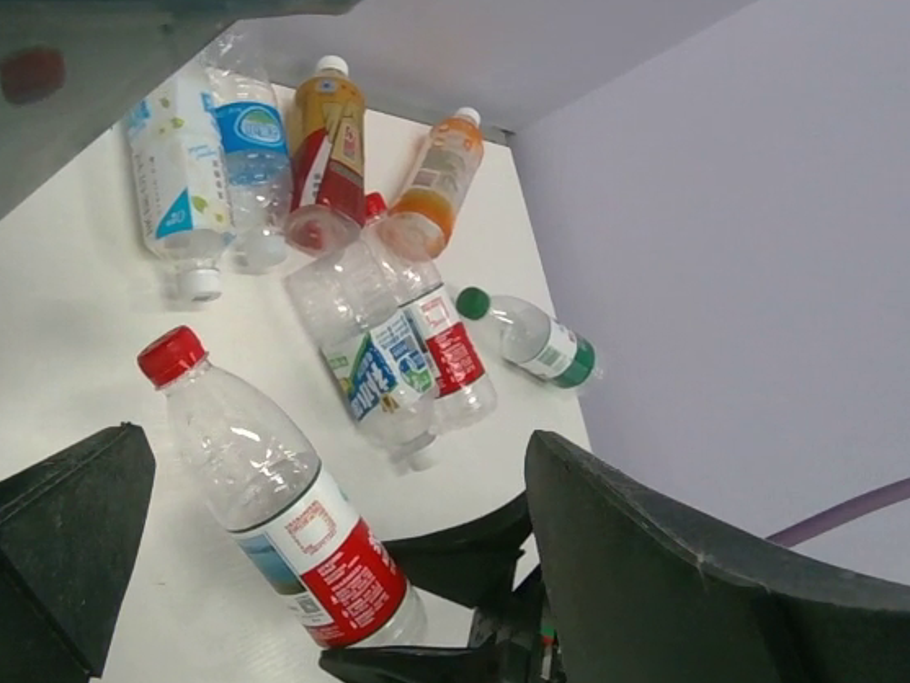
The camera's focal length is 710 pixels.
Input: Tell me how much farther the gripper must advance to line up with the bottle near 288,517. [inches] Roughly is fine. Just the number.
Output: 3
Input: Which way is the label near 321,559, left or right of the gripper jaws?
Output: left
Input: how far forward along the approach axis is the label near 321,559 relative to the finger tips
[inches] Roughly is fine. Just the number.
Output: 3
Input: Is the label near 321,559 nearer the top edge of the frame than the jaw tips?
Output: no
